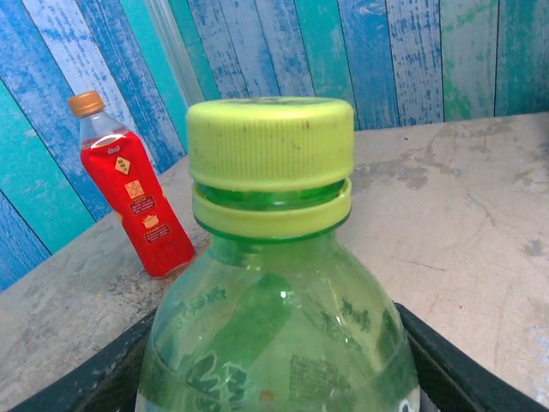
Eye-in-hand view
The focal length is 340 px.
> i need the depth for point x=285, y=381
0.059 metres
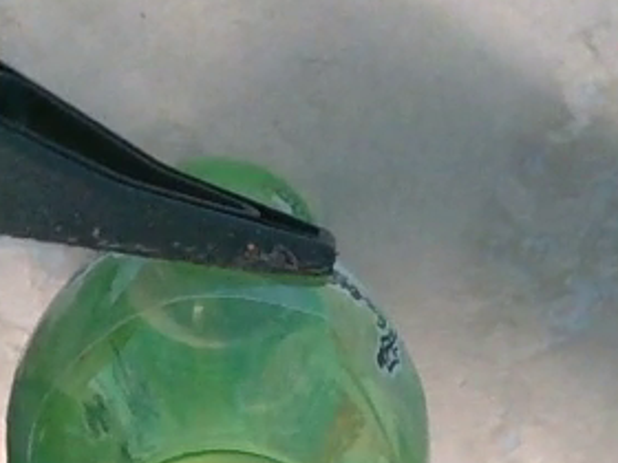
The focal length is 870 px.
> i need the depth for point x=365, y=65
0.322 metres
